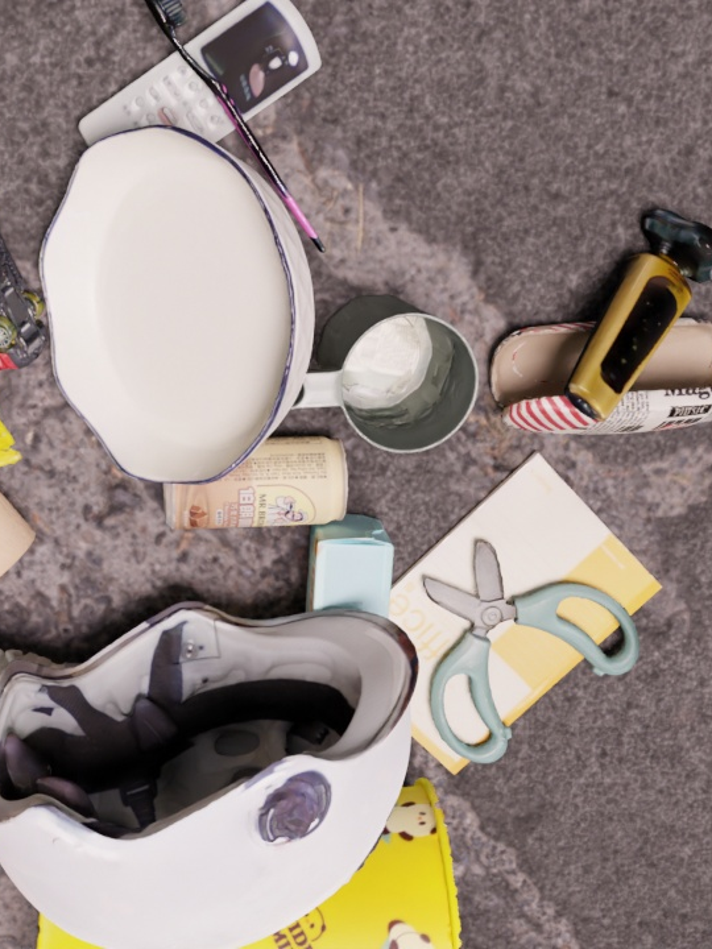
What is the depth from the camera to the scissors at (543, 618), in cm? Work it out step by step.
Edges: (482, 538), (482, 764)
Actual span across the view ≈ 16.0 cm
Span in the image = 764 - 538 = 226 px
Focal length ≈ 1210 px
Distance = focal length · actual span / span in the image = 1210 · 16.0 / 226 = 85.7 cm
